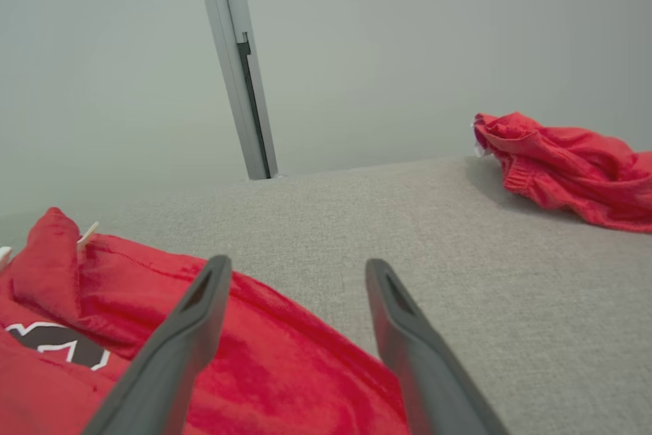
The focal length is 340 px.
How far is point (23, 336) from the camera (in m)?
0.167
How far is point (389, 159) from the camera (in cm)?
67.2
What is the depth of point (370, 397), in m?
0.157
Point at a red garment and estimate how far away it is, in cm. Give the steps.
Location: (573, 169)
Opposite edges: (578, 214), (601, 134)
Size in the image = sqrt((601 - 578)^2 + (214 - 134)^2) = 83 px
Real size ≈ 6.2 cm
Distance from the camera = focal length * real size / size in the image = 340 * 6.2 / 83 = 25.4 cm
